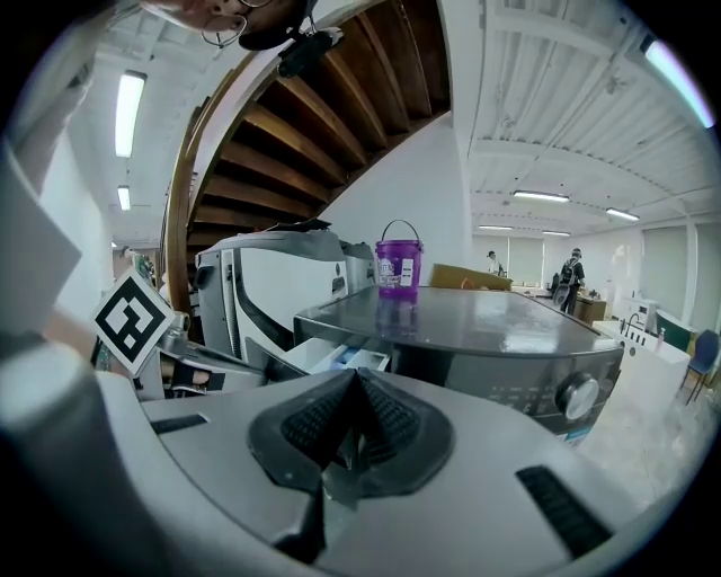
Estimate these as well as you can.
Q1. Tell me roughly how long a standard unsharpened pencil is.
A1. A standard unsharpened pencil is about 19 centimetres long.

Q2. Using depth, how far is the spot at column 367, row 191 from the spot at column 208, row 291, in centimeters? Digits only.
A2. 160.7

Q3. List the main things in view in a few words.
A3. Bucket, washing machine, wooden stairs, people, blue chair, black-and-white marker

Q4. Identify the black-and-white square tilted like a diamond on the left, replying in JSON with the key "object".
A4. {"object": "fiducial marker"}

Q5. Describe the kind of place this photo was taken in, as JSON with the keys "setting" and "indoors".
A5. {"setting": "large white-walled room with long ceiling lights", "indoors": true}

Q6. Tell me how far into the scene the purple detergent bucket near column 398, row 260 sits, measured from the camera. (Unit: centimeters) Digits only.
A6. 51.6

